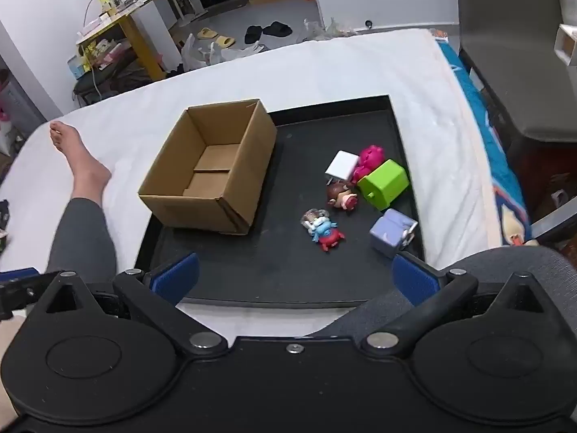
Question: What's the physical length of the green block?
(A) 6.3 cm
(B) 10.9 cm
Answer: A

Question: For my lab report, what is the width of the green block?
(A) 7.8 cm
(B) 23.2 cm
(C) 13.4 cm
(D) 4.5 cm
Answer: D

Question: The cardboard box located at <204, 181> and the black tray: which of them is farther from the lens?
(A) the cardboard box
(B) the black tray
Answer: A

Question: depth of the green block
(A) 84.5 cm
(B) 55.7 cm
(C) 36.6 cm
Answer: C

